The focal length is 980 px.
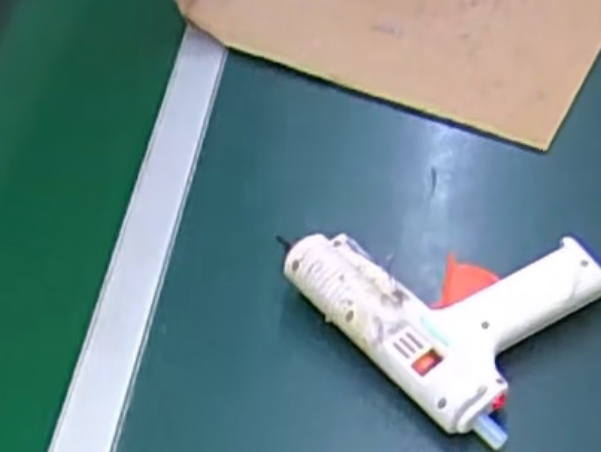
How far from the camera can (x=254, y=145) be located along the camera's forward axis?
29.37 inches

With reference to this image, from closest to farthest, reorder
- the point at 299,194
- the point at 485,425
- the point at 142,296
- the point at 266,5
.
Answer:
the point at 485,425 < the point at 299,194 < the point at 142,296 < the point at 266,5

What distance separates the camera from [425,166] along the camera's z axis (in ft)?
2.451

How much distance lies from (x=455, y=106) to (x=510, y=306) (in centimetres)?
23.3

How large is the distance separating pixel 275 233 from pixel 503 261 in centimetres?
16.2

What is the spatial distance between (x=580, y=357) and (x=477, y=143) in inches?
8.13

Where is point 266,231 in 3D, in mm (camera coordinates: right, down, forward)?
(-24, 5, 702)

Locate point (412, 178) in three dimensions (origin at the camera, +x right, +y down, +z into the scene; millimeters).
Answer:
(85, -36, 741)

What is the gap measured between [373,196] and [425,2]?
0.216 meters

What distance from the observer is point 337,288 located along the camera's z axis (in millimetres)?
640

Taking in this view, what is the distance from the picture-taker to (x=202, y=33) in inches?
33.93

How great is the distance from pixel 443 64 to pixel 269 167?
0.599 ft

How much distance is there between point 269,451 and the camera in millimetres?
616

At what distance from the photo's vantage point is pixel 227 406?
64.0cm

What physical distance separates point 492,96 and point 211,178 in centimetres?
26.2

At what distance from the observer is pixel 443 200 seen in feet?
2.398

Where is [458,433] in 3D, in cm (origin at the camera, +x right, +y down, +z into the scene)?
(9.8, 12.9, 60.1)

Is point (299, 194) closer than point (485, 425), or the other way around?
point (485, 425)

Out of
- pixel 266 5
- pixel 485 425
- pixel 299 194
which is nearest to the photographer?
pixel 485 425

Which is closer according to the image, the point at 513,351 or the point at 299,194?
the point at 513,351

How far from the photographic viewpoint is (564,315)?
0.635m

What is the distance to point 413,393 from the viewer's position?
2.017ft

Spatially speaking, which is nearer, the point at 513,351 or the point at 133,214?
the point at 513,351
